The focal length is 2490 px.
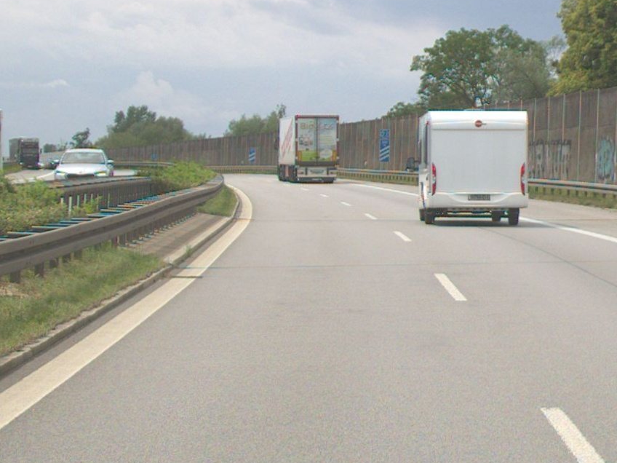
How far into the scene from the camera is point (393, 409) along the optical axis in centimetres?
1550

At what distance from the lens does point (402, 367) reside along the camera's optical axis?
1873 centimetres

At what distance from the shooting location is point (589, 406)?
15947 mm

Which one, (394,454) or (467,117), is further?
(467,117)

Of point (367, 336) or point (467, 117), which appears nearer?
point (367, 336)

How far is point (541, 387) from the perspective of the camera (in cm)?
1723

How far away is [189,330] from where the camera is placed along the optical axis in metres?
22.4

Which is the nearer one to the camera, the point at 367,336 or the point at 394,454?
the point at 394,454

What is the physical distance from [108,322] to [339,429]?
29.9 ft

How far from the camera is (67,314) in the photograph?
21884mm

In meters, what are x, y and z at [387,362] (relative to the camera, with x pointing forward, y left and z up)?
(19.02, -0.60, -0.99)

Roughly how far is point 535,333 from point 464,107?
3369 centimetres

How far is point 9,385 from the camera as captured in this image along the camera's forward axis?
658 inches

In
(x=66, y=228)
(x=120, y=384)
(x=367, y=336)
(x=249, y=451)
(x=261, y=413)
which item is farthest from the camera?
(x=66, y=228)

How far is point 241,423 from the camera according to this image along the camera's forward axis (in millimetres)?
14679

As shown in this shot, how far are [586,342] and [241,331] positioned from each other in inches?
124

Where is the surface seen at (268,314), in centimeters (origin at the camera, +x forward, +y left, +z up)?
(2486, 40, -82)

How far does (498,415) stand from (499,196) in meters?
40.7

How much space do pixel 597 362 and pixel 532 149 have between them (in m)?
36.8

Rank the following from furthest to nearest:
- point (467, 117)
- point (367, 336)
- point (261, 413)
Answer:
point (467, 117), point (367, 336), point (261, 413)

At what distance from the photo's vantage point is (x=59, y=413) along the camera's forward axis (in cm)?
1514

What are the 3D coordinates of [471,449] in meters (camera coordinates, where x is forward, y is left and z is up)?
(13.47, -0.88, -1.17)

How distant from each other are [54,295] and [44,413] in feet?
27.9
